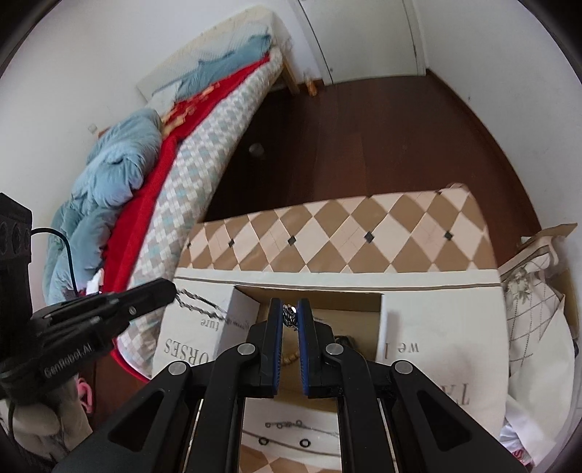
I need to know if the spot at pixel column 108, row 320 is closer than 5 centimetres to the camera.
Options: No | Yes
No
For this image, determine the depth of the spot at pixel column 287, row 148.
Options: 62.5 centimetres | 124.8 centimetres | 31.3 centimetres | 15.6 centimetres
124.8 centimetres
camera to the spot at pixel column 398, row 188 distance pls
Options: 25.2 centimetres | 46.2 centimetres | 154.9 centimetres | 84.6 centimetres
84.6 centimetres
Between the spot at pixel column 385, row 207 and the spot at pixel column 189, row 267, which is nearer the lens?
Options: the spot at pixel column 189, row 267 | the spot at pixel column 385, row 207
the spot at pixel column 385, row 207
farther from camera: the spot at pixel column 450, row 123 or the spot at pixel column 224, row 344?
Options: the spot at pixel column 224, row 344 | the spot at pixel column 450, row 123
the spot at pixel column 450, row 123
